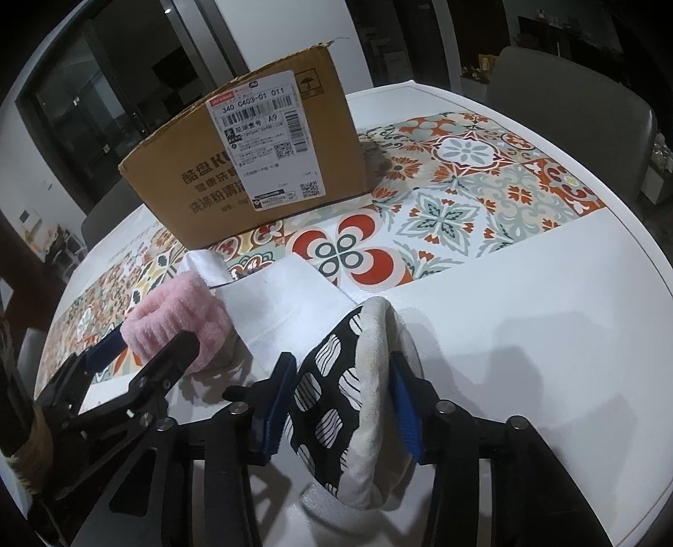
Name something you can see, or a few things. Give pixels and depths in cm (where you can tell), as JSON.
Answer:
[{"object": "white cloth", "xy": [290, 303], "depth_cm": 18.5}, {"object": "black-and-white patterned mitt", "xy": [337, 400], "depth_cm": 10.1}, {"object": "cardboard box", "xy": [253, 164], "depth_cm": 20.0}, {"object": "pink fluffy band", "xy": [181, 324]}]

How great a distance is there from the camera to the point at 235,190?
0.22m

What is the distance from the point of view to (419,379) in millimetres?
93

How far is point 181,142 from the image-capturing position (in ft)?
0.55

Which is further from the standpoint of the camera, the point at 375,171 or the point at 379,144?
the point at 379,144

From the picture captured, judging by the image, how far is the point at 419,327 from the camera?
15.4 cm

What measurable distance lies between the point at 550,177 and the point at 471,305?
196 mm

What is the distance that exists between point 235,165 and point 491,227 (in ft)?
0.73

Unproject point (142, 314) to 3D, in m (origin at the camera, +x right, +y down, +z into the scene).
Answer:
(-0.136, 0.017, 0.140)

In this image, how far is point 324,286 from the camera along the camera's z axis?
7.36 inches

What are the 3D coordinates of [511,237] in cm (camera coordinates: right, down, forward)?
(13.4, -4.1, 16.8)

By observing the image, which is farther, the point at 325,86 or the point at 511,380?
the point at 325,86

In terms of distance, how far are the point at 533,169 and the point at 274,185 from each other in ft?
0.90

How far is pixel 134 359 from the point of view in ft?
0.71

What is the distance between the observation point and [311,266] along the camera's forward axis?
0.661ft

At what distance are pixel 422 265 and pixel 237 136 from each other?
0.18 m

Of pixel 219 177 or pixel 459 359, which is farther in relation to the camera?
pixel 219 177

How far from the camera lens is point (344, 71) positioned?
100.7 cm
